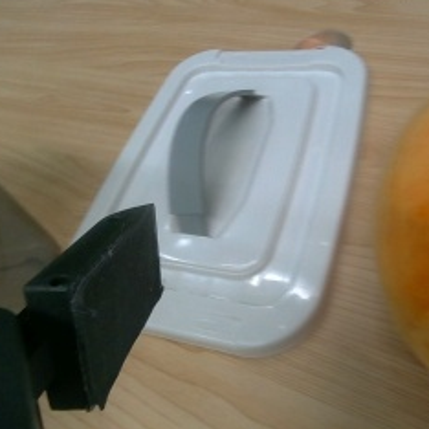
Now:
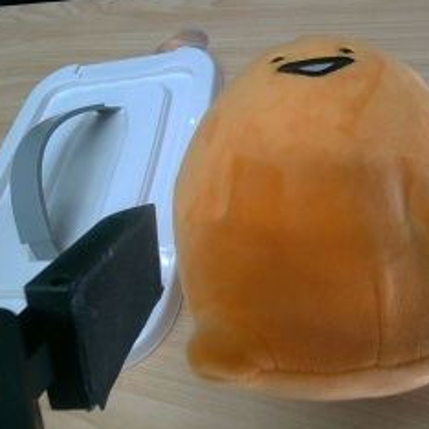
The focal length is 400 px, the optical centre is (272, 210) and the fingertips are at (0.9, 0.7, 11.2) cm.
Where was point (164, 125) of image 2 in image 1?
[310, 120]
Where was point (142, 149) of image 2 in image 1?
[288, 140]
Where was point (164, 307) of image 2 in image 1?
[311, 302]
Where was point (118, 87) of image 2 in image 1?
[260, 76]
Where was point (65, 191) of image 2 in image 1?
[211, 169]
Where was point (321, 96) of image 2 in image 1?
out of view
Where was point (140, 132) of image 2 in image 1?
[286, 124]
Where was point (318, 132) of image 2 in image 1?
out of view
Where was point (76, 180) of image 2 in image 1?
[220, 160]
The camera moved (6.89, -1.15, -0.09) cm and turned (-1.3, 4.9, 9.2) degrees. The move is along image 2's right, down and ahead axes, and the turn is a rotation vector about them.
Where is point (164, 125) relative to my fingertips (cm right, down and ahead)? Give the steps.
In image 1: (310, 120)
Lens distortion: small
Corrected for the turn = (310, 120) rotated by (1.3, -4.9, -9.2) degrees = (260, 109)
Parallax in x = 260 - 164 = 96 px
Pixels from centre = 260 - 272 = -12 px
Depth = (focal length × move right - pixels from centre × move ahead) / parallax = (400 × 6.89 - (-12) × (-0.09)) / 96 = (2756 - 1.08) / 96 = 2754.92 / 96 = 28.7 cm
Right of the camera = (x - centre x) × depth / focal length = (164 - 272) × 28.7 / 400 = -7.7 cm
Down from the camera = (y - centre y) × depth / focal length = (125 - 210) × 28.7 / 400 = -6.1 cm
Offset = (right, down, depth) - fingertips = (-7.7, -6.1, 28.7) - (0.9, 0.7, 11.2) = (-8.6, -6.8, 17.5) cm
Would closing now pinch that exact spot? no
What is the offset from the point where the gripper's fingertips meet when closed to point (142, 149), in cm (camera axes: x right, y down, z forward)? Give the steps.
In image 1: (288, 140)
Lens distortion: small
Corrected for the turn = (288, 140) rotated by (1.3, -4.9, -9.2) degrees = (242, 132)
Parallax in x = 242 - 142 = 100 px
Pixels from centre = 242 - 272 = -30 px
Depth = (focal length × move right - pixels from centre × move ahead) / parallax = (400 × 6.89 - (-30) × (-0.09)) / 100 = (2756 - 2.7) / 100 = 2753.3 / 100 = 27.5 cm
Right of the camera = (x - centre x) × depth / focal length = (142 - 272) × 27.5 / 400 = -8.9 cm
Down from the camera = (y - centre y) × depth / focal length = (149 - 210) × 27.5 / 400 = -4.2 cm
Offset = (right, down, depth) - fingertips = (-8.9, -4.2, 27.5) - (0.9, 0.7, 11.2) = (-9.8, -4.9, 16.3) cm
Would closing now pinch that exact spot? no
